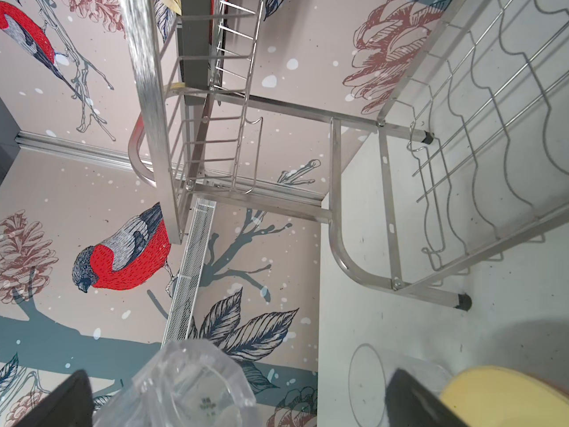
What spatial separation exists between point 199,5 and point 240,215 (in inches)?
23.83

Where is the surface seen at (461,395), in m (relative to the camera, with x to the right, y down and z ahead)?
(0.145, 0.143, 0.274)

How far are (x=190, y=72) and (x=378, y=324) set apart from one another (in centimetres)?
47.5

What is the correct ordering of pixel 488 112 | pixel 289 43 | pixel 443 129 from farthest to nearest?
pixel 289 43 → pixel 443 129 → pixel 488 112

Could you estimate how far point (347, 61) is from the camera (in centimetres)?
59.5

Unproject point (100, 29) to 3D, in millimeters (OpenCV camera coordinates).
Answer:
(-371, -348, 550)

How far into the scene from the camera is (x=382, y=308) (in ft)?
1.678

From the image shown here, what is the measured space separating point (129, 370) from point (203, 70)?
64.9 cm

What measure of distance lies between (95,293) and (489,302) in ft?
2.612

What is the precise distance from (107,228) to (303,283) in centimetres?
57.8

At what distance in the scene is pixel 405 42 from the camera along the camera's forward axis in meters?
0.557

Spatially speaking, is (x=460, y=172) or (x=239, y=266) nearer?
(x=460, y=172)

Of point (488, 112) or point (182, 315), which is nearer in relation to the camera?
point (488, 112)

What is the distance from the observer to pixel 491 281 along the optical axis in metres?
0.336

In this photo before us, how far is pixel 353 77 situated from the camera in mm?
622

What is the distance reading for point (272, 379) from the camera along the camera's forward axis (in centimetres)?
74.1

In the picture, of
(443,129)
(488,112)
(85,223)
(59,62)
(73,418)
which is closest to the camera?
(73,418)

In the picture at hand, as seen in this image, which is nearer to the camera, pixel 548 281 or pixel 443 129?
pixel 548 281

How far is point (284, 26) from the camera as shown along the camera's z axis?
21.53 inches

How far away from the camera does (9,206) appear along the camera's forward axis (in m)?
0.725

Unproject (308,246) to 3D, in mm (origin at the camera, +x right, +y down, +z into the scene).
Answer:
(64, 92, 916)

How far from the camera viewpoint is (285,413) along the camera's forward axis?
2.353ft

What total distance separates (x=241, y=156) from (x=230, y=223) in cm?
19.0
